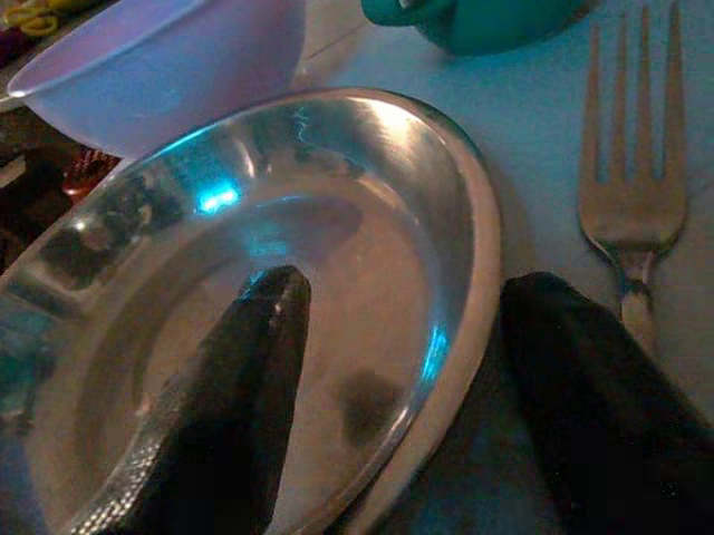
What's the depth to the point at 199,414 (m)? Roughly 0.059 m.
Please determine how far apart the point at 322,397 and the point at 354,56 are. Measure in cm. Roughly 19.9 cm.
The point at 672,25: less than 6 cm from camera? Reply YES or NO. NO.
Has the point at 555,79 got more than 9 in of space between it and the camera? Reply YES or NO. NO.
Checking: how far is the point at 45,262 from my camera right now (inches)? Roughly 6.7 in.
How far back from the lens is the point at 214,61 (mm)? Roughly 177 mm.
